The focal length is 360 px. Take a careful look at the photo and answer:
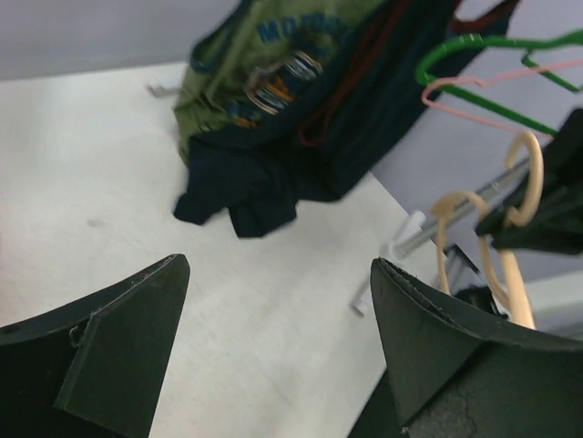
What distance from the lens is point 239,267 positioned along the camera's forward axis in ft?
1.811

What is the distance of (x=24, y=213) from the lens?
0.436 metres

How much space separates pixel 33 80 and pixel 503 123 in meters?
0.870

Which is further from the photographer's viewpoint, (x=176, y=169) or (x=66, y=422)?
(x=176, y=169)

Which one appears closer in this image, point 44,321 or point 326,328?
point 44,321

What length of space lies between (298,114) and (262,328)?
310 millimetres

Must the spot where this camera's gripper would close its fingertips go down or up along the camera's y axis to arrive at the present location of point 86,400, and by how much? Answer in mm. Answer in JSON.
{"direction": "down", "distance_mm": 22}

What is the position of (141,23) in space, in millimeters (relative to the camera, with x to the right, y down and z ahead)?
(-267, -360, 640)

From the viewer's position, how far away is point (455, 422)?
7.4cm

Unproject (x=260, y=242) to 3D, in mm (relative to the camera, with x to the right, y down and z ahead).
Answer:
(-49, 32, 600)

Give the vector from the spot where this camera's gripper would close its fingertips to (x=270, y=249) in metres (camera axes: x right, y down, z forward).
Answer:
(-0.028, 0.027, 0.454)

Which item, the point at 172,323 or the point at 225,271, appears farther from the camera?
the point at 225,271

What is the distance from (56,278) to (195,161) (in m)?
0.253

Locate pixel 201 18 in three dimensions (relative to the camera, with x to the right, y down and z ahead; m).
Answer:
(-0.181, -0.420, 0.731)

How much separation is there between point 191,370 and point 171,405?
0.144 ft

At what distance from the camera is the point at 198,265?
20.41 inches

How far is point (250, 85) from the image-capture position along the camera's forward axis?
0.576m

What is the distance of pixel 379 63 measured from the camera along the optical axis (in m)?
0.457

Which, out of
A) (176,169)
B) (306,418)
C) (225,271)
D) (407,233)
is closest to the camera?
(306,418)

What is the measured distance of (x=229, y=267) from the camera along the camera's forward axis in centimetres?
54.3

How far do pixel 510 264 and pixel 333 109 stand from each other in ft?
1.072

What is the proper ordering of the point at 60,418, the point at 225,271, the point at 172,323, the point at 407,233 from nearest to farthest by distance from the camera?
the point at 60,418 → the point at 172,323 → the point at 225,271 → the point at 407,233

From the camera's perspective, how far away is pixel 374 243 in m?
0.759

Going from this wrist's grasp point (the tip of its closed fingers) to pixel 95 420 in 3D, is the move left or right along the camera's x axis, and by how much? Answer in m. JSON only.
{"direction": "left", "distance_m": 0.040}

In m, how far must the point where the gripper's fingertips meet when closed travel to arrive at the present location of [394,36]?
0.388

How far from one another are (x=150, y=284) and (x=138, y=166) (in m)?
0.497

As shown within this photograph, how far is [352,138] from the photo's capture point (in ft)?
2.017
